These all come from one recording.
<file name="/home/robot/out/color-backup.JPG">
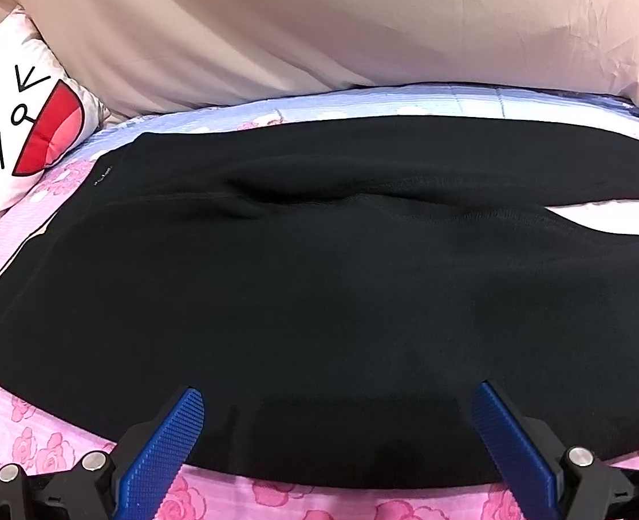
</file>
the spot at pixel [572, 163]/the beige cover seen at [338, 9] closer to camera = spot at pixel [572, 163]
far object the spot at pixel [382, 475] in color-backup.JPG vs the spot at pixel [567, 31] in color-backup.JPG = spot at pixel [567, 31] in color-backup.JPG
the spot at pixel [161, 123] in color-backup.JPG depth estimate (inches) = 21
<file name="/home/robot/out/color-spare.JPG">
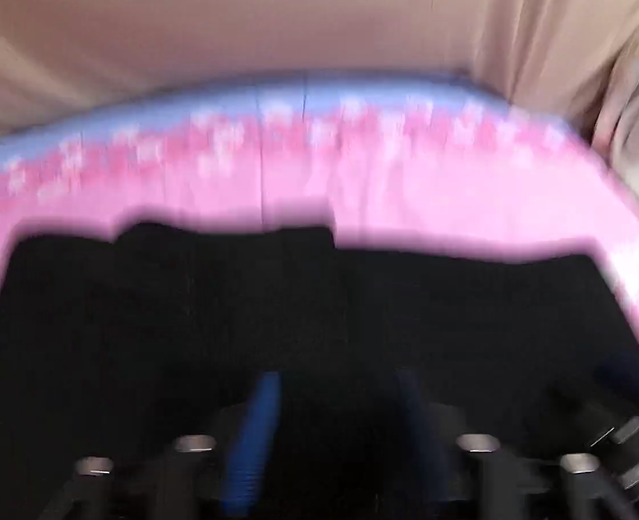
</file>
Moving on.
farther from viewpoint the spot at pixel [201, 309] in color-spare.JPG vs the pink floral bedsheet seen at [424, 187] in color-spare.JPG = pink floral bedsheet seen at [424, 187] in color-spare.JPG
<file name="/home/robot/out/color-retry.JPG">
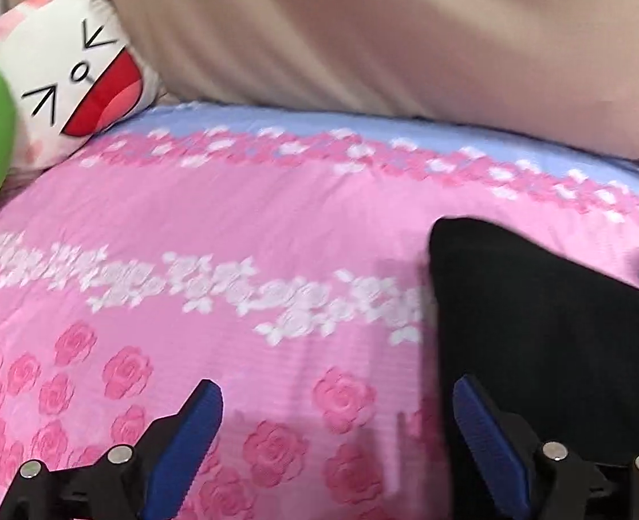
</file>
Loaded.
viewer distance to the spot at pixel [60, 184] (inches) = 15
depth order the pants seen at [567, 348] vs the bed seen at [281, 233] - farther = bed
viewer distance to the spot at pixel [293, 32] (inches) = 18
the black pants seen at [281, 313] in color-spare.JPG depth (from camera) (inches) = 8
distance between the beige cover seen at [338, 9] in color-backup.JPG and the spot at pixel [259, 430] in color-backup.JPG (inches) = 17
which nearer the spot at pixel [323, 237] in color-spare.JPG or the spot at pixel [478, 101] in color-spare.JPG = spot at pixel [323, 237] in color-spare.JPG
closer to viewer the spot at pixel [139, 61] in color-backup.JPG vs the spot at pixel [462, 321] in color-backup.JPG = spot at pixel [462, 321] in color-backup.JPG
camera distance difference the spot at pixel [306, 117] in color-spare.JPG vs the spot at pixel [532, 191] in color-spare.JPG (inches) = 3
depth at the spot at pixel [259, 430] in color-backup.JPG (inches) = 6
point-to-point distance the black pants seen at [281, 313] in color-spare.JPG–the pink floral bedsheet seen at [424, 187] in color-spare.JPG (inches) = 8
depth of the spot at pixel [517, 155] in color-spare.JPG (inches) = 16
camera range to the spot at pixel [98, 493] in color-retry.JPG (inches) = 2
